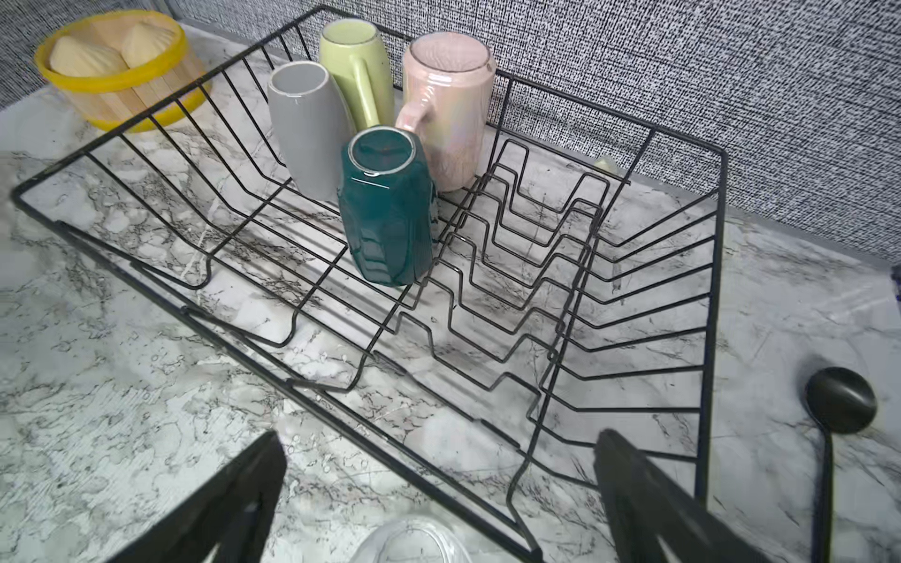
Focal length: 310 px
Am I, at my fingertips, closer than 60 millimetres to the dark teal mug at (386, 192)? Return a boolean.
false
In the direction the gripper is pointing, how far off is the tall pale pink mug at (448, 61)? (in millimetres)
254 millimetres
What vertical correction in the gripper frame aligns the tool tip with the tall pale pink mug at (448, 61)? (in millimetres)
up 119 millimetres
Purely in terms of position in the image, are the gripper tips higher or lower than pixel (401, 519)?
higher
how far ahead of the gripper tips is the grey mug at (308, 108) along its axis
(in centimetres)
23.7 centimetres
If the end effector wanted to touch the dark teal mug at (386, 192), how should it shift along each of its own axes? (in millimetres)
left 36 millimetres, then up 40 millimetres, then forward 143 millimetres
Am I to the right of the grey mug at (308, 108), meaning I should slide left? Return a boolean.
true
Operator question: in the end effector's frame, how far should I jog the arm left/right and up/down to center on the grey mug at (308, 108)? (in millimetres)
left 115 millimetres, then up 85 millimetres
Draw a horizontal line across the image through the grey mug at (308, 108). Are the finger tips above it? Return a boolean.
false
